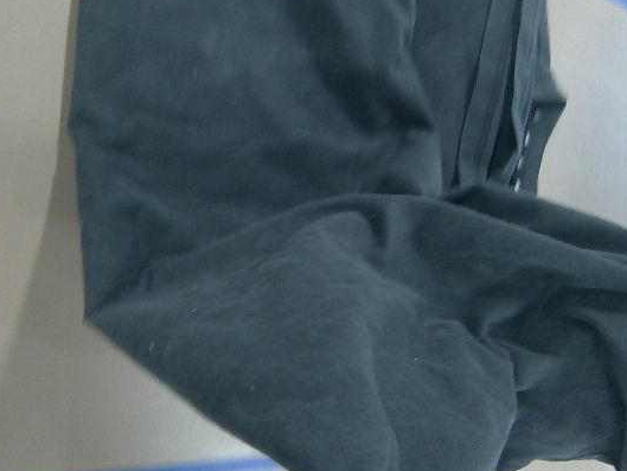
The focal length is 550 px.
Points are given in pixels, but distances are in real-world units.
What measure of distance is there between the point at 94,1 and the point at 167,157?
0.276ft

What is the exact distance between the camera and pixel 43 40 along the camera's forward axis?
0.276 meters

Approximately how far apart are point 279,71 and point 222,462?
0.243 meters

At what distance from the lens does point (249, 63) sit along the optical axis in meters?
0.315

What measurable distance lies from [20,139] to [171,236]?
8.7cm

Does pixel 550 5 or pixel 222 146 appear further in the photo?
pixel 550 5

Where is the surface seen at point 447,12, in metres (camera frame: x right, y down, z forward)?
(0.094, -0.156, 0.383)

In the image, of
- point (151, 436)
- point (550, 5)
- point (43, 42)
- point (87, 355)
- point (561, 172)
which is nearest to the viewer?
point (43, 42)

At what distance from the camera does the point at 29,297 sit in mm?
287

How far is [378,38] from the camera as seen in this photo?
0.353 meters

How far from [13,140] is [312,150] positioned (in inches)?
6.26

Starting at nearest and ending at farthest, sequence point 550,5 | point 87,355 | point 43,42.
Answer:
point 43,42
point 87,355
point 550,5

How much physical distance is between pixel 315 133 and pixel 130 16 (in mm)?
119

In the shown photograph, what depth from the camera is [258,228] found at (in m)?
0.309

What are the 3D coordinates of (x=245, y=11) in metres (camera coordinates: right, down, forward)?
(-0.038, -0.127, 0.314)

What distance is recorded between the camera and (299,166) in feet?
1.098

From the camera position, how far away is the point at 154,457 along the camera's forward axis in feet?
1.079

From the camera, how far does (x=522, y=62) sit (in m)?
0.409

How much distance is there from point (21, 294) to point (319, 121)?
0.623 ft

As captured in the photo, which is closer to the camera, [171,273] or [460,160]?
[171,273]

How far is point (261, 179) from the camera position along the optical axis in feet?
1.071

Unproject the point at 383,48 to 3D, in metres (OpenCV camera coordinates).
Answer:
(0.045, -0.121, 0.354)

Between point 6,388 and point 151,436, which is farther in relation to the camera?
point 151,436
